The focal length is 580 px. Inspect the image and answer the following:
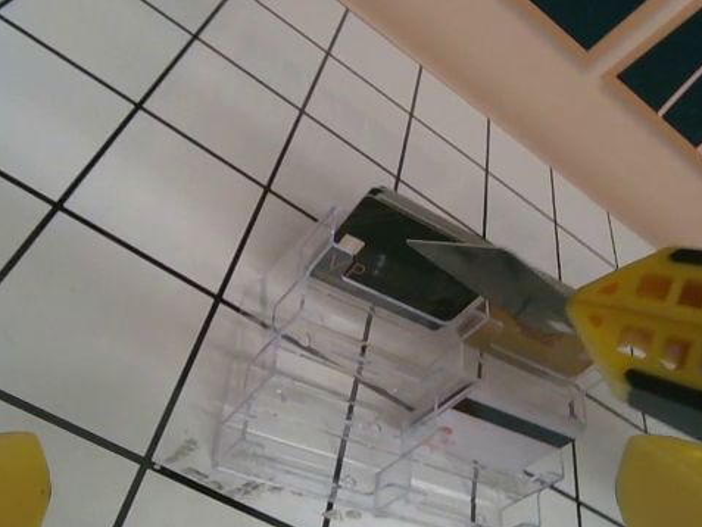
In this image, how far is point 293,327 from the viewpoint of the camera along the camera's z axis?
35.1 centimetres

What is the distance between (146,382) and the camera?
28.2cm

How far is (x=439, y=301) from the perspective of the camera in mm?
304

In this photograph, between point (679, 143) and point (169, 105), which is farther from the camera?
point (679, 143)

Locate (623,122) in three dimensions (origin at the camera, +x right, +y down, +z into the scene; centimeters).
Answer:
(30.9, -16.0, 66.7)

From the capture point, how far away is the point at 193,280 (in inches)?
12.85

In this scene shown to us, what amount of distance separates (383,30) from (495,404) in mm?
446

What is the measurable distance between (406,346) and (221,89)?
0.229 m

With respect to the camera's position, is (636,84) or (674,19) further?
(636,84)

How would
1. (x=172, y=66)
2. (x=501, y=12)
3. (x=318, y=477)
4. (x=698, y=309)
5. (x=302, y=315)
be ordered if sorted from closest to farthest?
(x=698, y=309)
(x=318, y=477)
(x=302, y=315)
(x=172, y=66)
(x=501, y=12)

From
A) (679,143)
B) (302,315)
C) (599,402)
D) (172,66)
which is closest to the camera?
(302,315)

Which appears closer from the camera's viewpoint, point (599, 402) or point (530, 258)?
point (599, 402)

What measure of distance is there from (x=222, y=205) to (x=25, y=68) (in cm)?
14.0

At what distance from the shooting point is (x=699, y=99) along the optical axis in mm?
635

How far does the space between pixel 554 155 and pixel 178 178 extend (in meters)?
0.491

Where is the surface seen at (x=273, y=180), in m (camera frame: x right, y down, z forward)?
(-0.055, -0.058, 0.406)

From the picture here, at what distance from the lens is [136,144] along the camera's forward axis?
0.350 metres

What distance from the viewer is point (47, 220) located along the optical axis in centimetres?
29.2

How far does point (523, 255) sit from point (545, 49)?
9.30 inches

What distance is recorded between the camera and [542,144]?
69.0 centimetres

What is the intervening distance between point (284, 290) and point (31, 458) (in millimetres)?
274

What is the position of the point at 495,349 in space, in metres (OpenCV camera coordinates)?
(0.081, 0.048, 0.333)

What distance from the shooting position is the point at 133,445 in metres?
0.264
